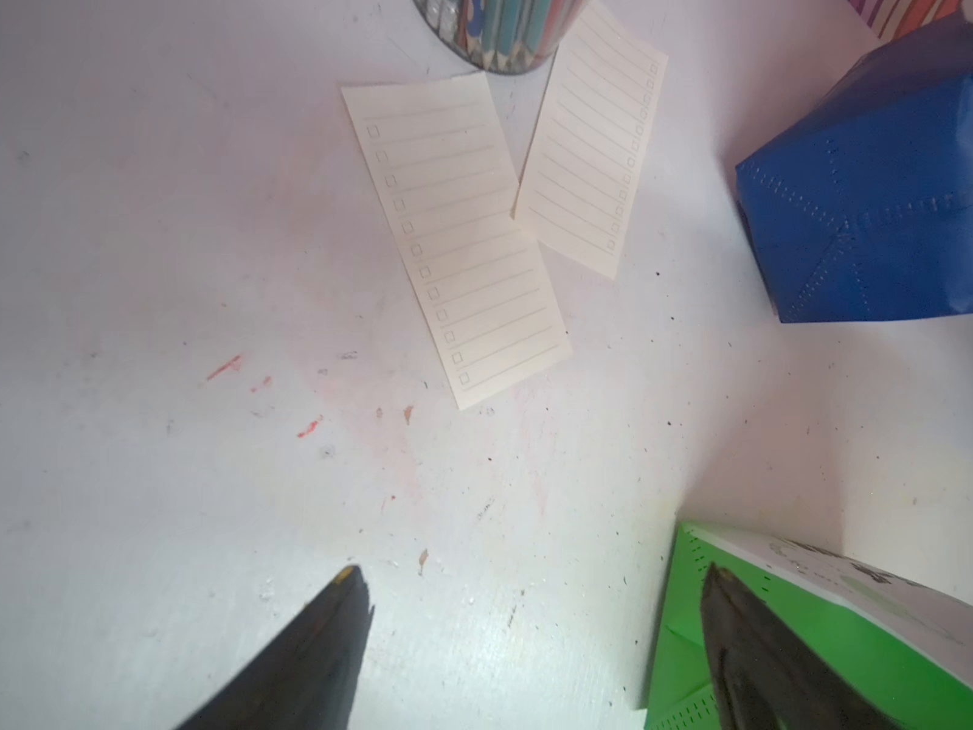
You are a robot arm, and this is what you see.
> For alignment with the pencil cup located at (500, 33), how much vertical motion in the tool frame does the gripper need? Use a full sentence.
Relative to where the jaws point in the wrist view, the pencil cup located at (500, 33) is 127 mm up.
> Left/right offset of the pencil cup located at (500, 33) with respect to the end effector? Use a full sentence.
Measured left/right from the fingertips, the pencil cup located at (500, 33) sits 13 mm left.
> Moving forward 300 mm along where it's aimed, does the hand stay short of the pencil cup located at (500, 33)?
no
